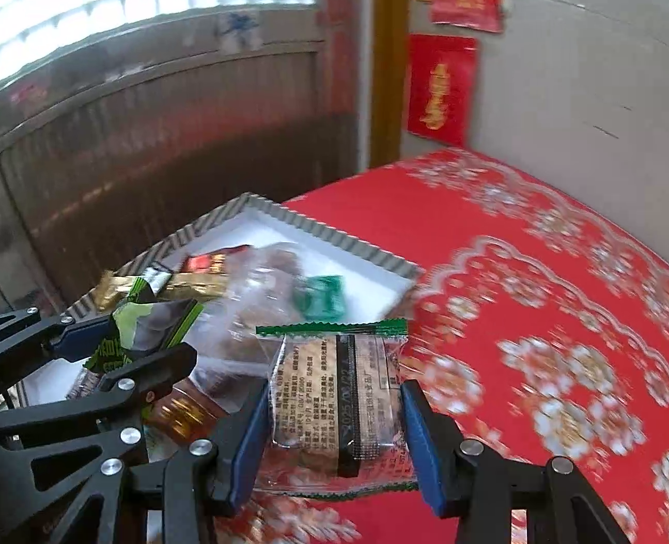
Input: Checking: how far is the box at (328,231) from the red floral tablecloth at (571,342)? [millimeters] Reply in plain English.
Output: Just about 257 mm.
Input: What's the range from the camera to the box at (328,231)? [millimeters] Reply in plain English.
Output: The box at (328,231) sits about 296 mm away.
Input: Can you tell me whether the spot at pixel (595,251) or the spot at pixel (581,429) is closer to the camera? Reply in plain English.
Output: The spot at pixel (581,429), by the look of it.
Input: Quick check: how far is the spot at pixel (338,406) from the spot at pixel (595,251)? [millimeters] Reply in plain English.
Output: The distance is about 457 mm.
